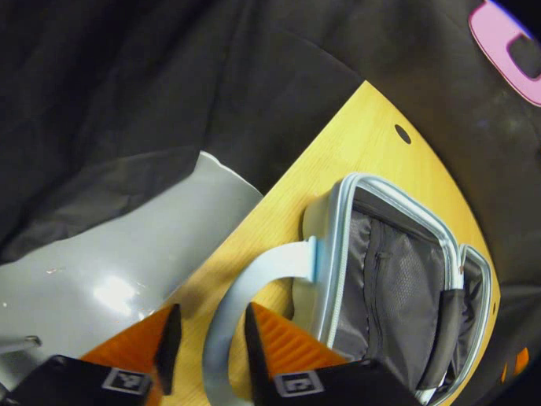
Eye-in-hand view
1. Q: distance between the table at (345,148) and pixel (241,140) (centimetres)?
67.0 cm
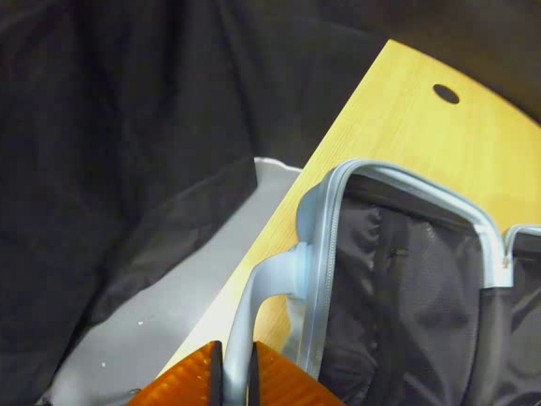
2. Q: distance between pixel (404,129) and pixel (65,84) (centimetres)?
52.5 cm
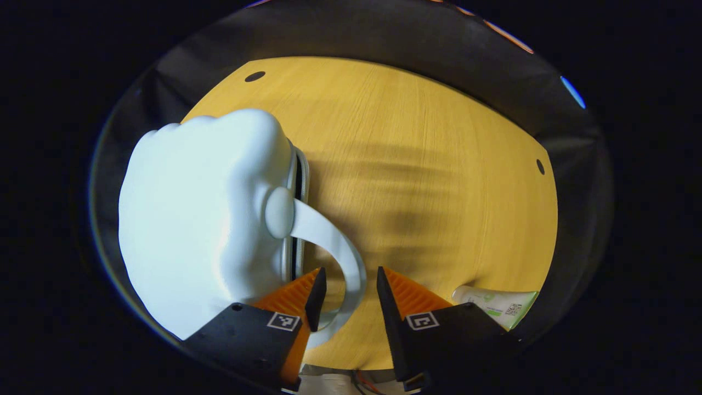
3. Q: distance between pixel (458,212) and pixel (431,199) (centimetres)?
5.1 cm
